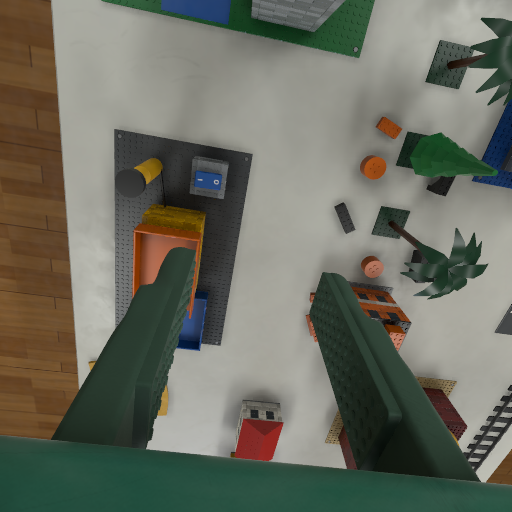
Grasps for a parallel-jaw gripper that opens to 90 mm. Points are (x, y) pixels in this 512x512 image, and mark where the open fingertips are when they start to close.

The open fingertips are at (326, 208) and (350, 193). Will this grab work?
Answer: No

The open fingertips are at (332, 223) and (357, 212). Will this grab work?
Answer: Yes

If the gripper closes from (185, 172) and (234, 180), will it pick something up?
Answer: Yes

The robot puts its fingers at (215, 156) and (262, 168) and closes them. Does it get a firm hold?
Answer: No

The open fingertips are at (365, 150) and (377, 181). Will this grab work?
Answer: Yes

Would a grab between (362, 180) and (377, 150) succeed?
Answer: Yes

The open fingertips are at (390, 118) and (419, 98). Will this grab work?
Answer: No

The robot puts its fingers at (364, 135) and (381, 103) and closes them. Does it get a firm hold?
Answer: No

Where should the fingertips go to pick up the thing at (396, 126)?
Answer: [[379, 140], [394, 113]]

